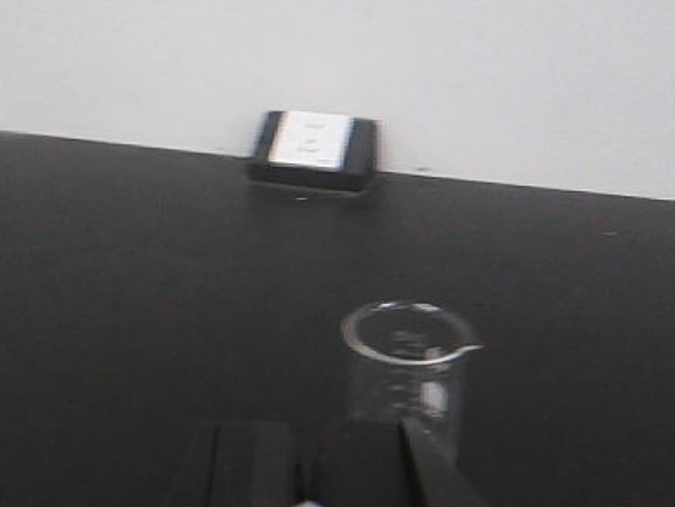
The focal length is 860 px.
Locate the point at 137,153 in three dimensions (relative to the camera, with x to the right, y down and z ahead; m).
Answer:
(-0.262, -0.131, 1.112)

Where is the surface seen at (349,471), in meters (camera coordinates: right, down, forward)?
(0.001, 0.027, 0.105)

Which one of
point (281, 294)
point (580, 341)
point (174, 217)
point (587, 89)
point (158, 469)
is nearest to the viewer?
point (158, 469)

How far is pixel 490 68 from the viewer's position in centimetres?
100.0

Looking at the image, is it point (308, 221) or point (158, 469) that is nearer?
point (158, 469)

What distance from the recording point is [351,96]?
1053mm

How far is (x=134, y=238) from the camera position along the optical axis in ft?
2.83

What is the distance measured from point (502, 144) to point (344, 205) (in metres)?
0.21

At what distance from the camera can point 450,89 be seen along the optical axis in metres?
1.02

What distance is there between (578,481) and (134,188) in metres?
0.64

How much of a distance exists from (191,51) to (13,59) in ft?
0.86

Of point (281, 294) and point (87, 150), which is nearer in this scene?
point (281, 294)

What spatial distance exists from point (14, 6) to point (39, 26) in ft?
0.13

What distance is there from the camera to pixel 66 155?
109.8 centimetres

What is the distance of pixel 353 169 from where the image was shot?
3.306 feet

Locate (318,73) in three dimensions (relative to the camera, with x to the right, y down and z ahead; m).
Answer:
(-0.024, -0.221, 1.052)

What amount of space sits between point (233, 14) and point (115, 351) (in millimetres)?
538

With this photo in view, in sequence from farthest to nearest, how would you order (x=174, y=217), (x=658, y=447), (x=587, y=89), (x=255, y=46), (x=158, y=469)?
(x=255, y=46)
(x=587, y=89)
(x=174, y=217)
(x=658, y=447)
(x=158, y=469)

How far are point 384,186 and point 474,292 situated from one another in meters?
0.28

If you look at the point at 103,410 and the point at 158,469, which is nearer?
the point at 158,469

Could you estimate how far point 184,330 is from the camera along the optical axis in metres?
0.69

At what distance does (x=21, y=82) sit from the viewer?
3.795 ft

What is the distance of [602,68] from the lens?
970 millimetres
